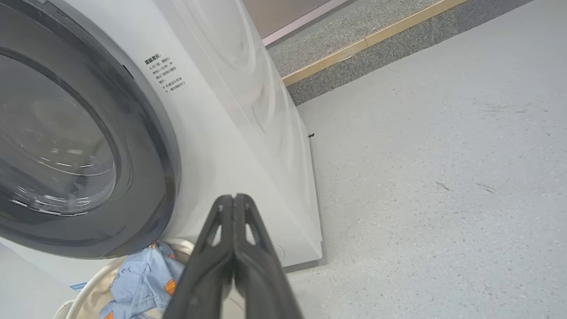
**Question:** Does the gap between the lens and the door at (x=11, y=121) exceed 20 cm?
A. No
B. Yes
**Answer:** B

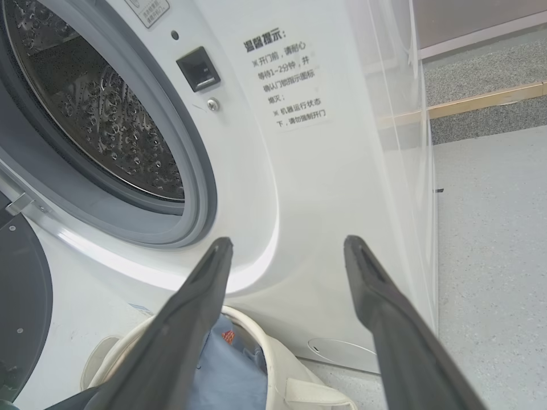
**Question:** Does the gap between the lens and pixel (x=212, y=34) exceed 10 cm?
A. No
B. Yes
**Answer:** B

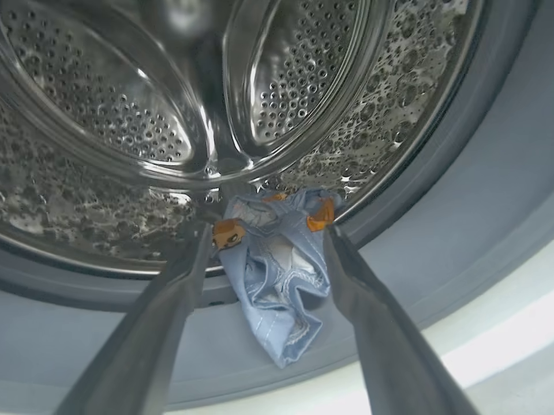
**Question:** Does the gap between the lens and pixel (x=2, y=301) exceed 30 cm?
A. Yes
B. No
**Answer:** B

